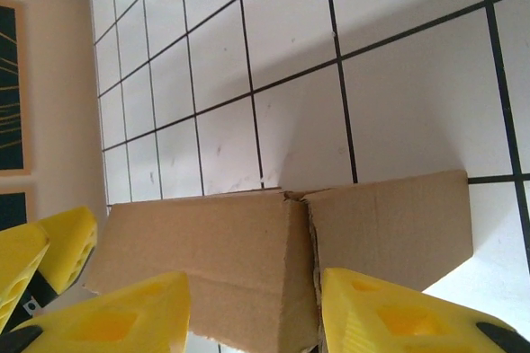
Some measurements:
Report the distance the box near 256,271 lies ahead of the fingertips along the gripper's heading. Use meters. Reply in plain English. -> Along where the gripper points, the separation between its tips and the box near 256,271 is 0.017 m.
